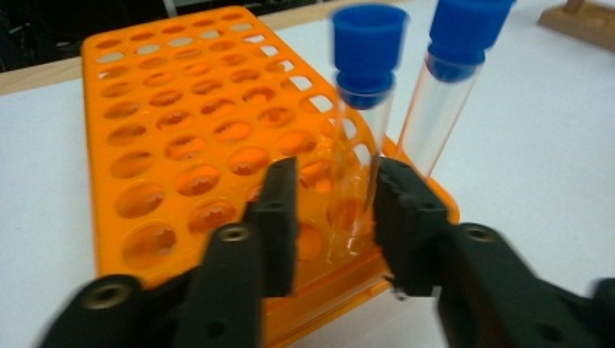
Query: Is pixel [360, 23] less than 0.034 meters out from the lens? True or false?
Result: False.
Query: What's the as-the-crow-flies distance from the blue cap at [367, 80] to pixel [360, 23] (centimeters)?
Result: Roughly 1.2 centimeters.
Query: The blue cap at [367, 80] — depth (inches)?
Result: Roughly 2.8 inches.
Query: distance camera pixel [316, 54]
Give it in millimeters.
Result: Roughly 301 millimeters.
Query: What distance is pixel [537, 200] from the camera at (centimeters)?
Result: Roughly 17.8 centimeters.
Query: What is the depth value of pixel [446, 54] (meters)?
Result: Roughly 0.076 meters.
